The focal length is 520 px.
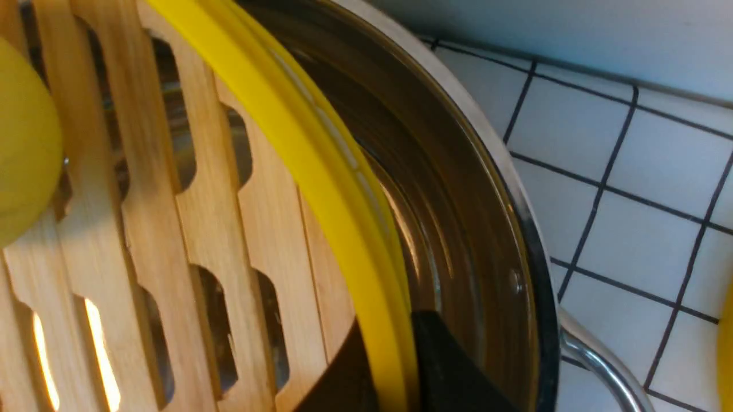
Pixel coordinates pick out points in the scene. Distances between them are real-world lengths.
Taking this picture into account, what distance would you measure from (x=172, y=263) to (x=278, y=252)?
0.96 inches

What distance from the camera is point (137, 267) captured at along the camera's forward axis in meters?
0.115

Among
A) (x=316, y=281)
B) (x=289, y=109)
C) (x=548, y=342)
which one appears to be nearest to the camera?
(x=289, y=109)

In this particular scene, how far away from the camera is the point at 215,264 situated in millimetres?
113

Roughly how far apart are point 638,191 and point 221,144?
0.583 feet

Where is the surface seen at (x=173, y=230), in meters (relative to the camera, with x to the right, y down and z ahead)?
(-0.044, 0.003, 0.113)

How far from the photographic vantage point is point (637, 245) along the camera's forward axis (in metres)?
0.215

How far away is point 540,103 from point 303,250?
0.155 metres

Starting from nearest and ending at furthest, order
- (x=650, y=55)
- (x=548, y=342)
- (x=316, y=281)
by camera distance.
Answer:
(x=316, y=281), (x=548, y=342), (x=650, y=55)

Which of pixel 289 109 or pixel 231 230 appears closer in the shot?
pixel 289 109

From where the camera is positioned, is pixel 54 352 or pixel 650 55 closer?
pixel 54 352

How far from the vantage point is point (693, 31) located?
0.178 m

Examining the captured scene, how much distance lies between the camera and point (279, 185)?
10.7cm

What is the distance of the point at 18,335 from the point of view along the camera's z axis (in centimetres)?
12.1

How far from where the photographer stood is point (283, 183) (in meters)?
0.107

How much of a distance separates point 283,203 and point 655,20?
15.0 centimetres

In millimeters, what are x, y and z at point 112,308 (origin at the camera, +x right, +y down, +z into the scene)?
(-59, 21, 117)

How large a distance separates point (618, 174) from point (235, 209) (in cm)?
17.0

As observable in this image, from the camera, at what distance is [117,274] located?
0.115 meters

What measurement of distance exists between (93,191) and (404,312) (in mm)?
74

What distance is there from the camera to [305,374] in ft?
0.366

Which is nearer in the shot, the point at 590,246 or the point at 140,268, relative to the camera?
the point at 140,268

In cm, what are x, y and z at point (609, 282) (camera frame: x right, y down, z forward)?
(9.6, 2.8, 21.7)
